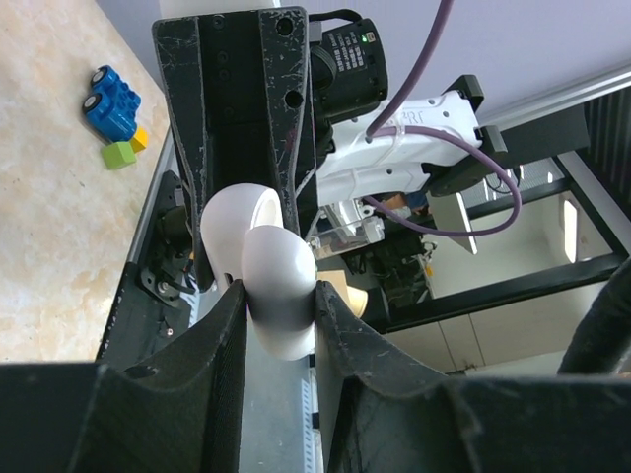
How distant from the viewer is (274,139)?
18.8 centimetres

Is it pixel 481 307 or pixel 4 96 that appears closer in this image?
pixel 4 96

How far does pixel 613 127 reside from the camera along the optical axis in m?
3.946

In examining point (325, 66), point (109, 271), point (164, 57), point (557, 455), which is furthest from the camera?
point (109, 271)

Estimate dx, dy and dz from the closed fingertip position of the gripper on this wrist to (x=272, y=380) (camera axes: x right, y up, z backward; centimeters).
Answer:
(-6.0, -21.9, -55.1)

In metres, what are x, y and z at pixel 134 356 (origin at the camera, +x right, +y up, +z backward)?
(-0.187, -0.123, -0.423)

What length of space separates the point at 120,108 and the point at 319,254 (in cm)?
75.3

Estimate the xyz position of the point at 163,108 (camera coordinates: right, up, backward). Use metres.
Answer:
(-0.238, 0.199, -0.646)

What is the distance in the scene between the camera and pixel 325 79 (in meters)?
0.277

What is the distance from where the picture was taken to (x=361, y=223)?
1140 mm

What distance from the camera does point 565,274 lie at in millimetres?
4259

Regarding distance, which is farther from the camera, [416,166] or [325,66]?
[416,166]

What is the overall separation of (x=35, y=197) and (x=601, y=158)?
4.958 m

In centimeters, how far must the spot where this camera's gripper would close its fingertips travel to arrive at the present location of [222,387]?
7.1

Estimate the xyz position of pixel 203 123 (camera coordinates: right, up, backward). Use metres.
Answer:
(-0.050, 0.050, -0.185)

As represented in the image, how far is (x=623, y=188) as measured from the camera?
4.079 meters

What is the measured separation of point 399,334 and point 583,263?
186.6 cm

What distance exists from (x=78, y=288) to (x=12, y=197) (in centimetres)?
9.9

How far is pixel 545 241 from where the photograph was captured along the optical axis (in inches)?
176.16

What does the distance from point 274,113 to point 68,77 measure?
0.396 metres

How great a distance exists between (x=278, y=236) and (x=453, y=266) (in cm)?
480.2

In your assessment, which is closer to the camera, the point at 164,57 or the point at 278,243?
the point at 278,243

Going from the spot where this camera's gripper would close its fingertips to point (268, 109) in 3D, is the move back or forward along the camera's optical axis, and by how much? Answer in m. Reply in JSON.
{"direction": "forward", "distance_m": 0.040}

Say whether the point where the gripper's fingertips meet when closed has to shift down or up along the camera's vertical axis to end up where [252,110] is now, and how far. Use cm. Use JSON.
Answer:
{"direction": "up", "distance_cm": 7.7}

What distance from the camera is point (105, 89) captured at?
1.582ft

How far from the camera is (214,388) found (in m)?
0.071

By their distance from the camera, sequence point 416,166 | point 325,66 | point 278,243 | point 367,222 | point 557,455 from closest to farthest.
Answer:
point 557,455 → point 278,243 → point 325,66 → point 416,166 → point 367,222
